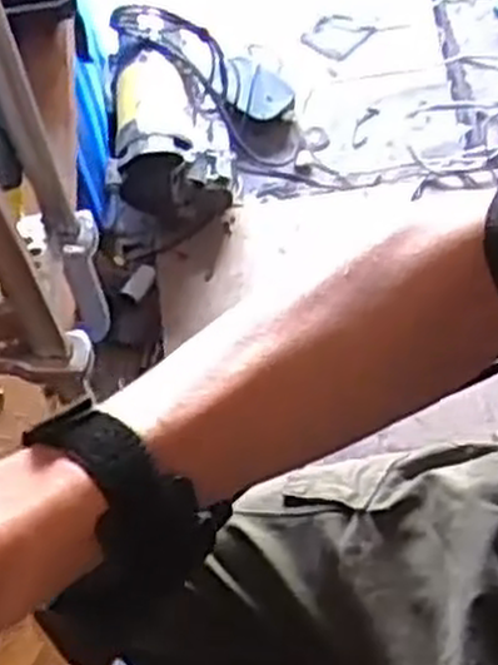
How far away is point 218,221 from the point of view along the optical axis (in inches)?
58.05

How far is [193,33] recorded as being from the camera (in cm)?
158.0

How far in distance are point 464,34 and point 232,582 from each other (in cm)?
124.5

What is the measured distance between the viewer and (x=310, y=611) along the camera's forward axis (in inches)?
26.23

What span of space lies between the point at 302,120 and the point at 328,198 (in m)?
0.168

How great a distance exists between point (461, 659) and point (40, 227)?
34.1cm

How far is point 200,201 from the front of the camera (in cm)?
145.2

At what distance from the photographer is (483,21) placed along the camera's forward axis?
5.388ft

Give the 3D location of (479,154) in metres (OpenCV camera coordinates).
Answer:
(0.355, -0.271, 1.496)

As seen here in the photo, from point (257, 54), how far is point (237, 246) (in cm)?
38.4

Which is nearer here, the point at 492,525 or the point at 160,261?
the point at 492,525

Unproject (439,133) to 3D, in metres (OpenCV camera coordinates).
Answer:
(0.302, -0.312, 1.545)

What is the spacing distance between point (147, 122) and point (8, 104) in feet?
3.411

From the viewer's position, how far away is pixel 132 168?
1448 mm

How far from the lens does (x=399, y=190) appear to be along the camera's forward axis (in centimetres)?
148.9

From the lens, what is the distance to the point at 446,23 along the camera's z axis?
5.453 ft

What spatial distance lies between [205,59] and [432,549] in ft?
3.733

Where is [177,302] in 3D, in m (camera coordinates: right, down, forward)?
(-0.104, -0.042, 1.442)

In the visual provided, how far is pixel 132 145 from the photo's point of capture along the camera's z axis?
4.749 ft
